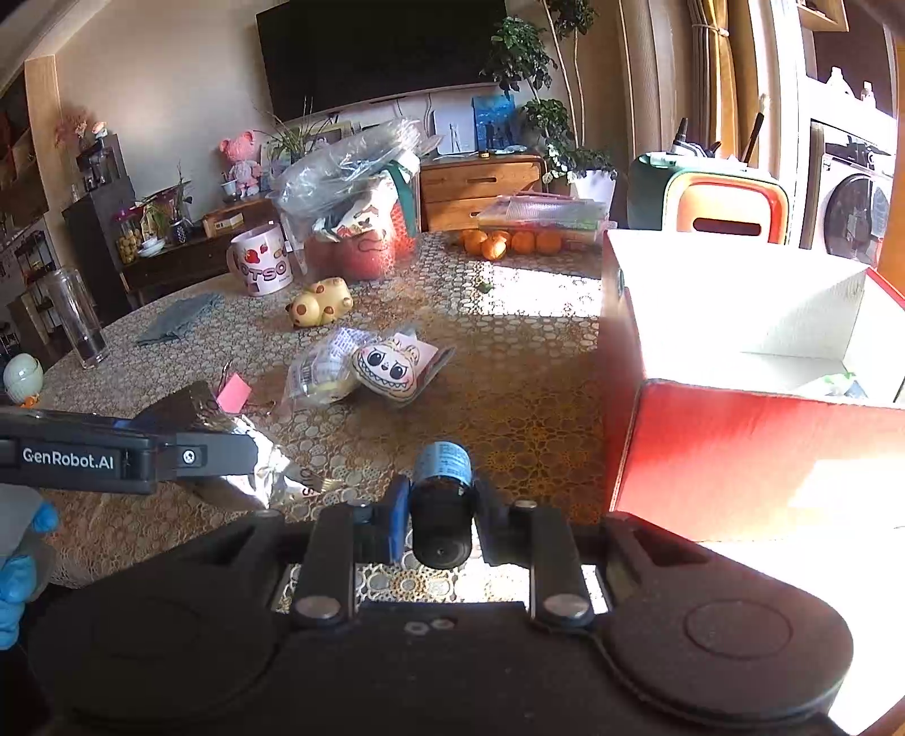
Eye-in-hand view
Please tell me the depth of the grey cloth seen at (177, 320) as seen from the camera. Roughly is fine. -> 56cm
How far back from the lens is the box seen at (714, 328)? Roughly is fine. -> 32cm
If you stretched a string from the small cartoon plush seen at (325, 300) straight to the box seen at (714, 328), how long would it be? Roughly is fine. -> 40cm
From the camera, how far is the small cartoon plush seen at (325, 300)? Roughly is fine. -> 45cm
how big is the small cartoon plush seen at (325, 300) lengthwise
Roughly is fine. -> 7cm
